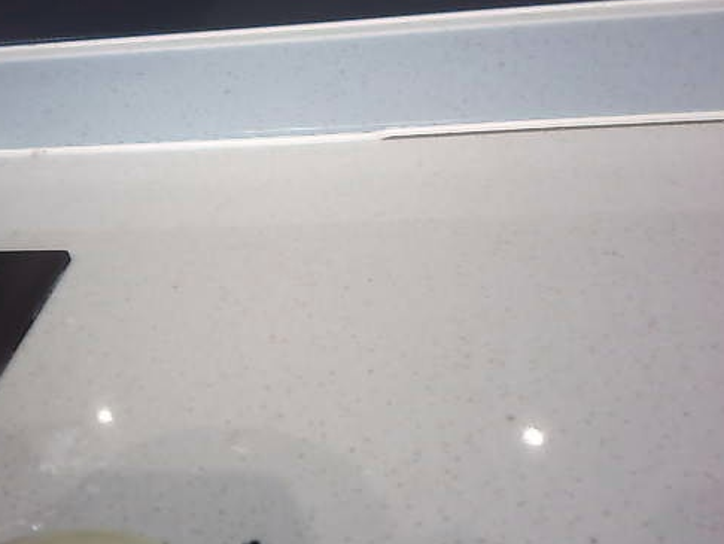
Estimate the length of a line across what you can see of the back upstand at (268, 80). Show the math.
Physical span: about 5.2 cm
Edge pixels: (266, 32), (272, 136)
Span in the image = sqrt((272 - 266)^2 + (136 - 32)^2) = 104 px
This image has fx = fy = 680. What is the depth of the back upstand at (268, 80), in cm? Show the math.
Depth = focal length * physical span / span in the image = 680 * 5.2 / 104 = 34.0 cm
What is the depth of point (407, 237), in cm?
28.3
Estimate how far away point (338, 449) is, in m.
0.201
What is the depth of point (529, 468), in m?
0.189
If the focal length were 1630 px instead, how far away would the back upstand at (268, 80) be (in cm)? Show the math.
Depth = focal length * physical span / span in the image = 1630 * 5.2 / 104 = 81.5 cm
